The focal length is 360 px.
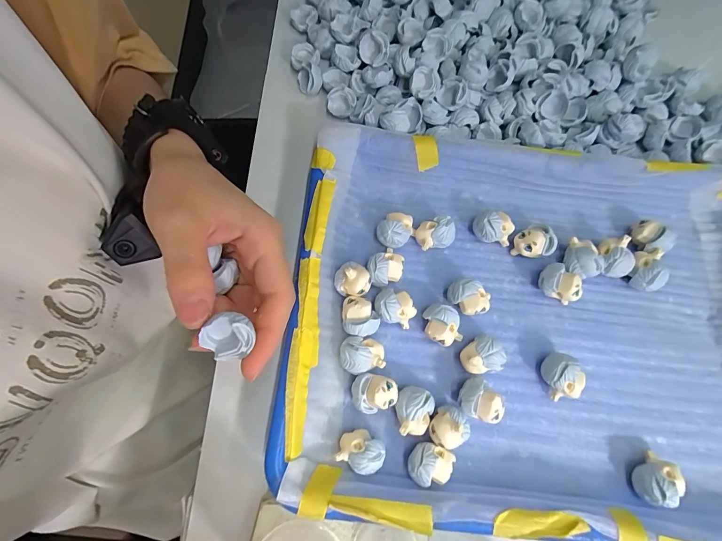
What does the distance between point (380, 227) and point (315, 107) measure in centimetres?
12.5

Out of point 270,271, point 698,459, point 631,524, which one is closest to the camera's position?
point 270,271

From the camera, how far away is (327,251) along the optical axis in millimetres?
245

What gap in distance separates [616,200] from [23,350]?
15.46 inches

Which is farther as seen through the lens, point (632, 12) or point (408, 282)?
point (632, 12)

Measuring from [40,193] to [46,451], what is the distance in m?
0.18

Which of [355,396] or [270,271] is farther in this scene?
[355,396]

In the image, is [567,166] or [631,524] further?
[567,166]

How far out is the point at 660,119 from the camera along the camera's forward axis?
11.36 inches

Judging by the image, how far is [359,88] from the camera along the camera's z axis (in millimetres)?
291

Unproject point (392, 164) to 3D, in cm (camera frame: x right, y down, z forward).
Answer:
(2.4, -7.9, 26.7)

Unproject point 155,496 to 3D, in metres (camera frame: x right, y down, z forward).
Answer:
(-0.191, 0.210, 0.332)

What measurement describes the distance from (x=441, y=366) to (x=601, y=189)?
0.587 ft

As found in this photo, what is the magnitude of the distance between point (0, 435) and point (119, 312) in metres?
0.09

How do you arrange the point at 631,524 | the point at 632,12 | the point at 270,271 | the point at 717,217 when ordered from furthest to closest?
the point at 632,12 → the point at 717,217 → the point at 631,524 → the point at 270,271

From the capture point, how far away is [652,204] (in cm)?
27.4

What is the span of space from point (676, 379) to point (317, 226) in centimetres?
26.8

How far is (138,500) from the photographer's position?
0.33 m

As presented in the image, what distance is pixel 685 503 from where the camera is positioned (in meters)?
0.22

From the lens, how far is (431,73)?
0.28 meters

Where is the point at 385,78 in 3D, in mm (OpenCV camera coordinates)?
(20, -153, 285)

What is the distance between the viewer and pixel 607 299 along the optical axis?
25.8 cm

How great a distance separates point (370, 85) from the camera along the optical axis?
291 mm
